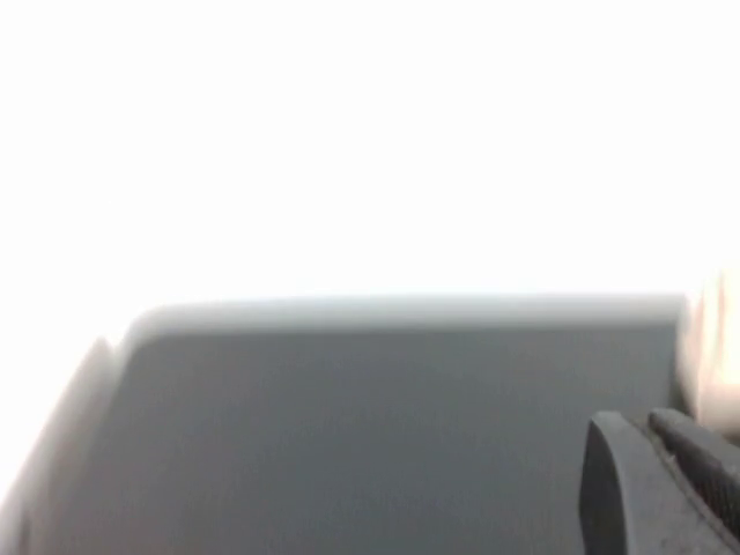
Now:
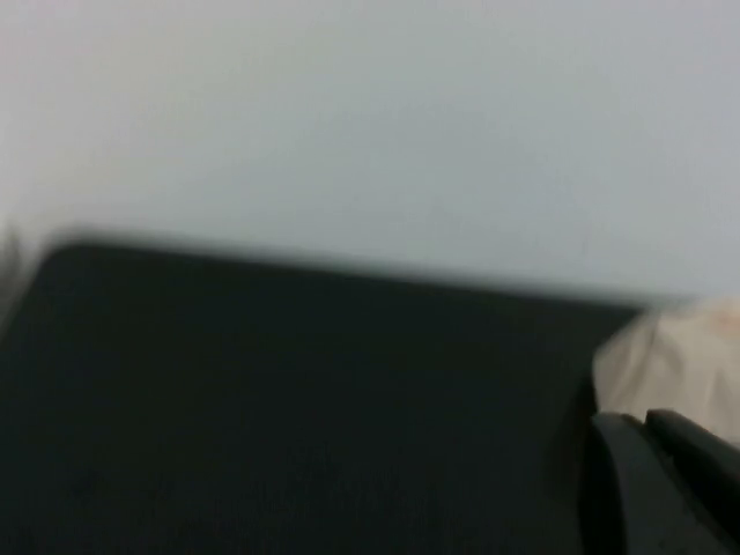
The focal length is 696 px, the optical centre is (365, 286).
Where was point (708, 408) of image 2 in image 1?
out of view
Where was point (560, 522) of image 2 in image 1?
hidden
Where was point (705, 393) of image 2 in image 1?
out of view
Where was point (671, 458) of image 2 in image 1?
on the gripper
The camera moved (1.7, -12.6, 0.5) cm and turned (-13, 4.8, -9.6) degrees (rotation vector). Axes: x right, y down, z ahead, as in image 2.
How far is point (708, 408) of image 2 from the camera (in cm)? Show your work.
Match in image 1: out of view, so can't triangulate
Depth by eye ≈ 44.4 cm
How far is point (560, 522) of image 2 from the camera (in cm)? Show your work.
Match in image 1: hidden, so can't triangulate
Depth by eye ≈ 44.8 cm
